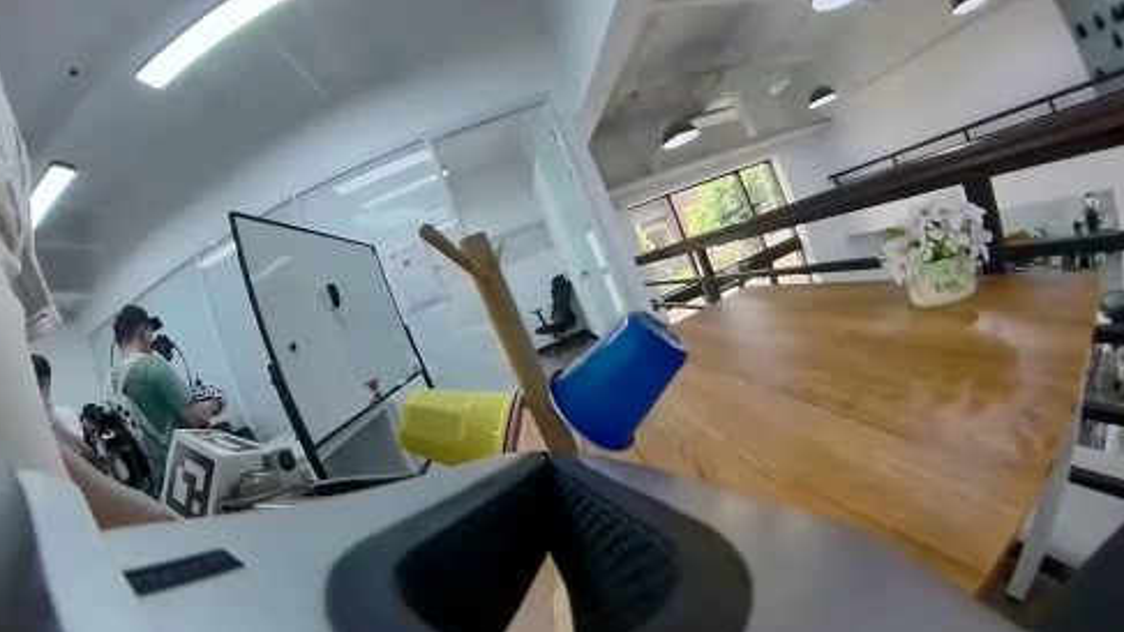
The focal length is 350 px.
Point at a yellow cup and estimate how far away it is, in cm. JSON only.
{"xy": [465, 439], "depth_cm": 23.0}
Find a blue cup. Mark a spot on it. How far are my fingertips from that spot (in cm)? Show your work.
Where the fingertips would meet: pixel (535, 448), depth: about 10.7 cm
Blue cup: pixel (617, 381), depth: about 20.5 cm
Ahead = object depth - fingertip depth = 20.5 - 10.7 = 9.8 cm
Right of the fingertips: about 4.4 cm
Down from the fingertips: about 0.6 cm
Straight-line distance = sqrt(ahead^2 + right^2 + down^2) = sqrt(9.8^2 + 4.4^2 + 0.6^2) = 10.8 cm
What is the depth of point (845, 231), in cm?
569.7
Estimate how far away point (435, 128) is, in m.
2.385
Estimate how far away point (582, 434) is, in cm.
20.7
